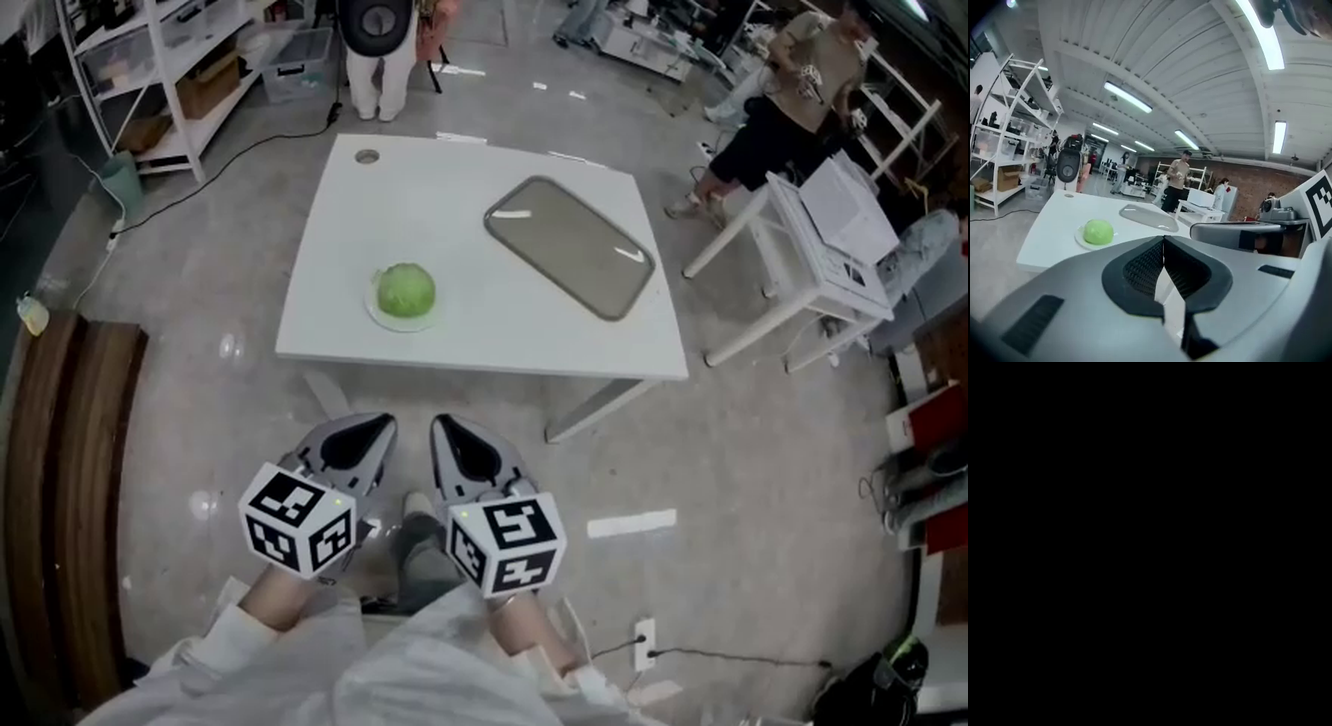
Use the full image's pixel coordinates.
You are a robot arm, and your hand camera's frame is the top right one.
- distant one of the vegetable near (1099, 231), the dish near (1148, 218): The dish.
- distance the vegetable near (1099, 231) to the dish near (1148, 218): 0.41 m.
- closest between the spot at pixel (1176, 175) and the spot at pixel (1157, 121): The spot at pixel (1176, 175).
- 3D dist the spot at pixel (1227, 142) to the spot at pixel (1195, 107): 1.81 m.
